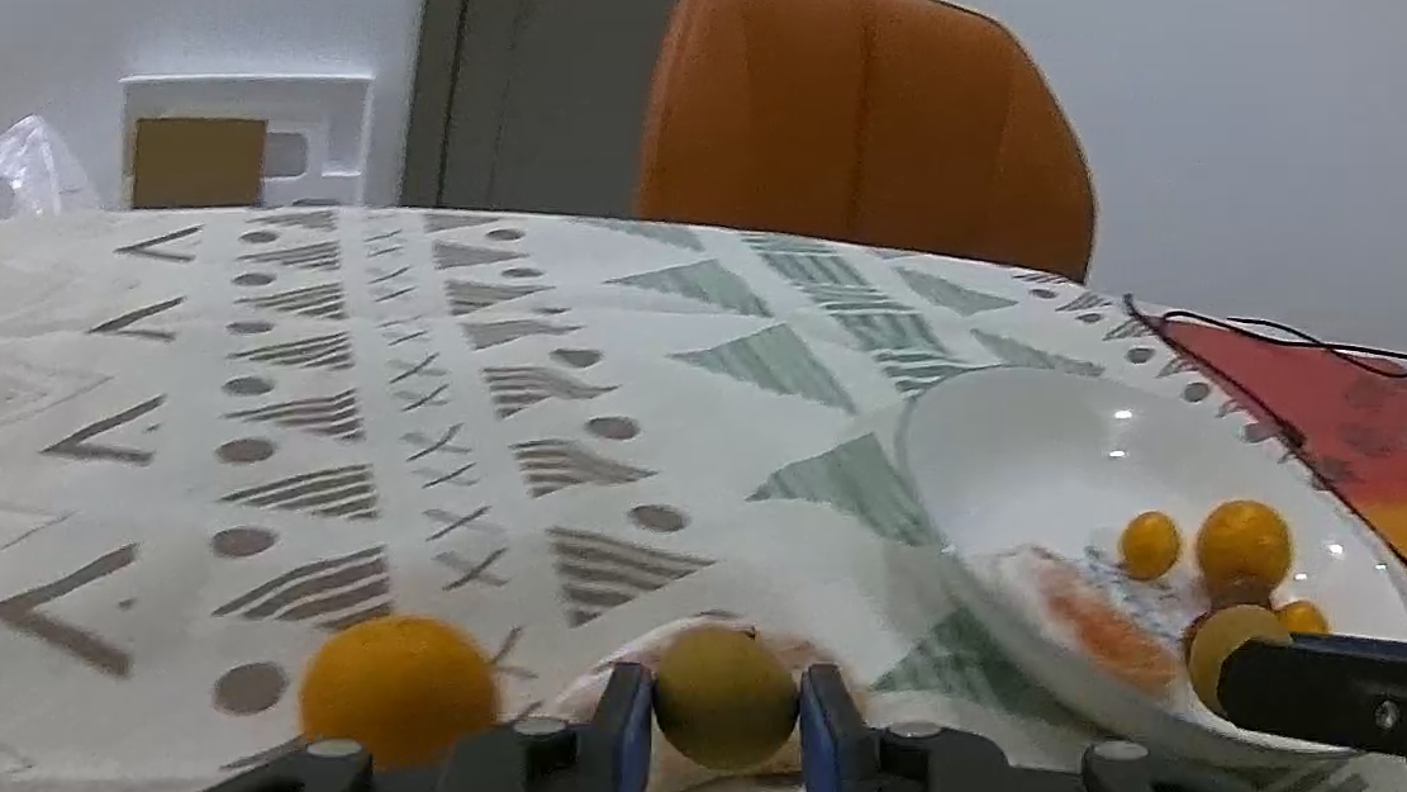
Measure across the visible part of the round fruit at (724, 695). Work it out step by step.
Real size ≈ 2.4 cm
Opposite edges: (724, 622), (724, 773)
Size in pixels = 773 - 622 = 151 px
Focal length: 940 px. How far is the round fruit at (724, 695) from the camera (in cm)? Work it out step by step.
Depth = focal length · real size / size in pixels = 940 · 2.4 / 151 = 14.9 cm
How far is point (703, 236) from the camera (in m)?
0.518
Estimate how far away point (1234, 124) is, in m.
1.002
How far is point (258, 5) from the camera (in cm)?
131.1
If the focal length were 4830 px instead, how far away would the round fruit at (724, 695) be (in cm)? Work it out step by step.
Depth = focal length · real size / size in pixels = 4830 · 2.4 / 151 = 76.8 cm
